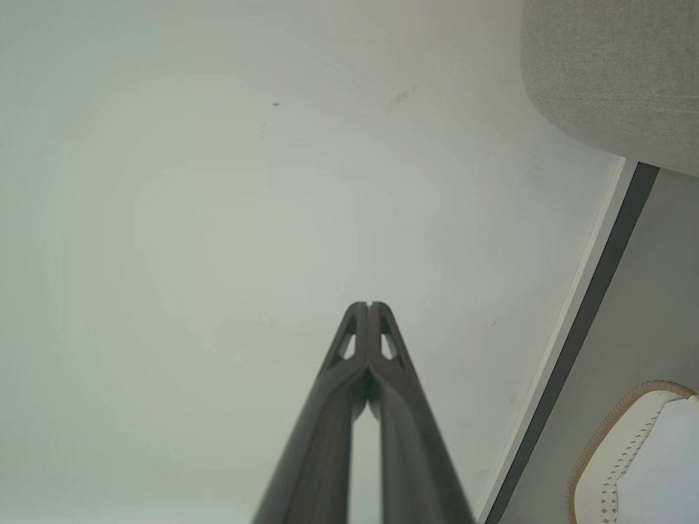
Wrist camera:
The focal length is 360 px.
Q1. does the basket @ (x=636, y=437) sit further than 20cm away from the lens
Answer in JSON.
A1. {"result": true}

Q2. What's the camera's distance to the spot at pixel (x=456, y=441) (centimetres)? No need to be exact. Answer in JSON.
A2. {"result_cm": 78}

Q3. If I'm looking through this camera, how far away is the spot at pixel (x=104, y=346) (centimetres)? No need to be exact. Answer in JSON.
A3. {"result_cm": 65}

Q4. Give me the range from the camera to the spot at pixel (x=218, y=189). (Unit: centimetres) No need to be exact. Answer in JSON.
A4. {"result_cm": 55}

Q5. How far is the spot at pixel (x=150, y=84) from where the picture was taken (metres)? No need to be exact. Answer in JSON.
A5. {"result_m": 0.49}

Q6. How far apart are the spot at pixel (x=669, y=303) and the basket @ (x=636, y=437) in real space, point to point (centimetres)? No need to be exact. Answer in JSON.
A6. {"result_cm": 22}

